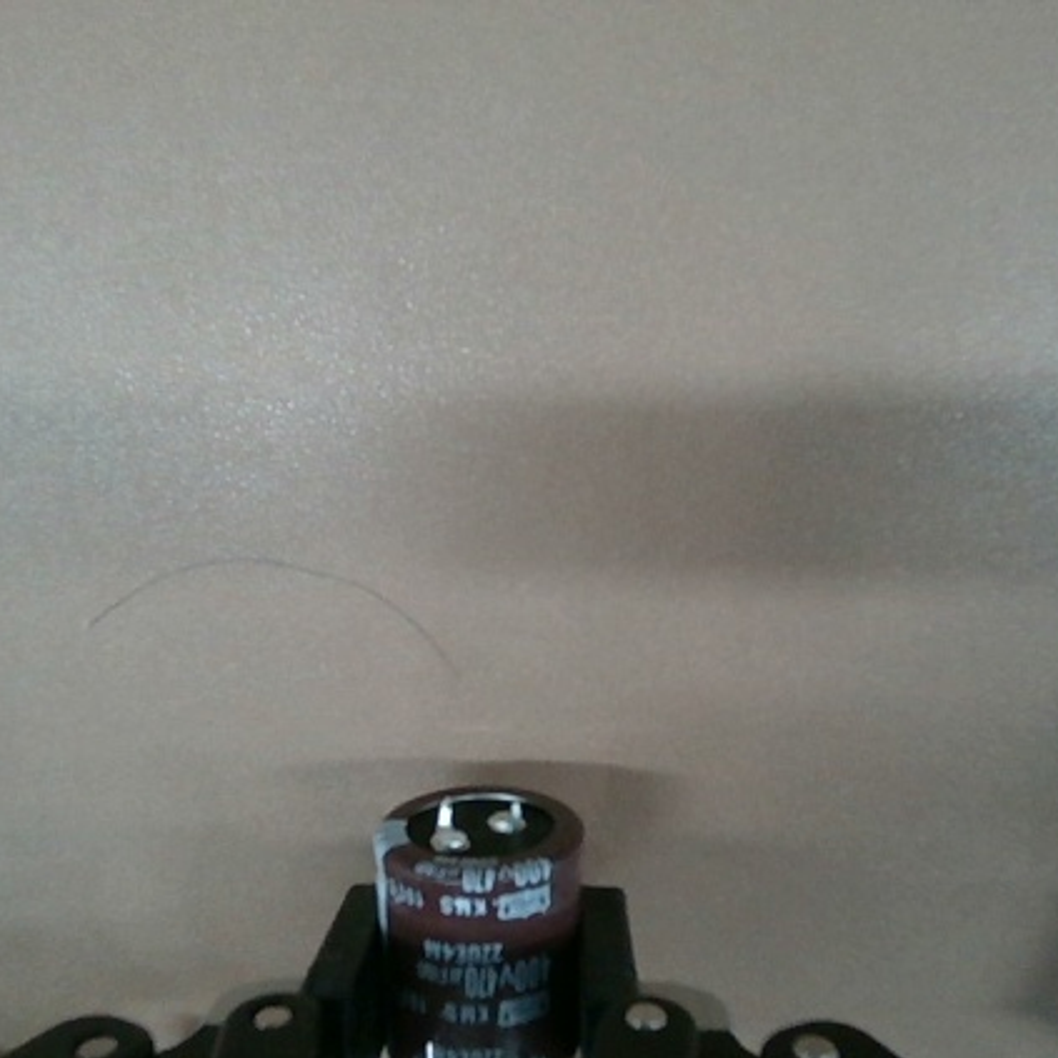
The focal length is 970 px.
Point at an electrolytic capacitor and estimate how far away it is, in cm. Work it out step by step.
Position in the image: (476, 961)
Edge pixels: (391, 974), (576, 974)
Size in the image = 576 − 391 = 185 px
Physical size ≈ 2.6 cm
Depth = focal length × physical size ÷ size in the image = 970 × 2.6 ÷ 185 = 13.6 cm
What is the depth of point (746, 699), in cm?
16.6
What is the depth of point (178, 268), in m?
0.158
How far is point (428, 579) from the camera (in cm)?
16.5
